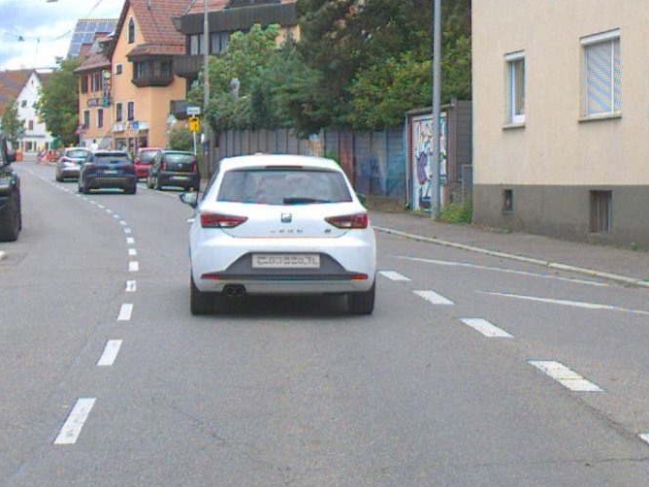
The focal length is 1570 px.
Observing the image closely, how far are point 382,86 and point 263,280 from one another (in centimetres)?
2714

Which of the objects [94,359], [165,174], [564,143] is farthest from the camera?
[165,174]

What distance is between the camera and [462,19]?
38.7 meters

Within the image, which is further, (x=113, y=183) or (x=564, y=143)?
(x=113, y=183)

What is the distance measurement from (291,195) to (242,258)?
685mm

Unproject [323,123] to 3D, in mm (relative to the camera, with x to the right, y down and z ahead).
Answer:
(-40, -3465, 47263)

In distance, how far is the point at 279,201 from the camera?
45.4ft

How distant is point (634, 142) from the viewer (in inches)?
1011

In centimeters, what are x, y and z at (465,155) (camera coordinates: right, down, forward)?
(323, -193, 3589)

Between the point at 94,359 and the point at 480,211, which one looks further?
the point at 480,211

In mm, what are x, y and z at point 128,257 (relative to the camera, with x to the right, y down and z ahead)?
(-2872, 188, 23118)

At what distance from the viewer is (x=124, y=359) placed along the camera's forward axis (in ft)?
38.1

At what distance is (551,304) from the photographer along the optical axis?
16.5m

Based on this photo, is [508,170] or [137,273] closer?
[137,273]

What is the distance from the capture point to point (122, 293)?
17187 millimetres

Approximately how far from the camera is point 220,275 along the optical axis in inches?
541

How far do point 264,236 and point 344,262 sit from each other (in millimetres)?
737

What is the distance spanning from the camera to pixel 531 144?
1197 inches

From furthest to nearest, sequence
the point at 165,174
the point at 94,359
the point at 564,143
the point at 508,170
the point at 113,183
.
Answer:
the point at 165,174 → the point at 113,183 → the point at 508,170 → the point at 564,143 → the point at 94,359

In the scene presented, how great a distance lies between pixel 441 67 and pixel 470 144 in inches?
157

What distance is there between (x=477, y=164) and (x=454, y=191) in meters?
2.27

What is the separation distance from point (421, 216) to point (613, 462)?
2927cm

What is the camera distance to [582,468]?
7.61m
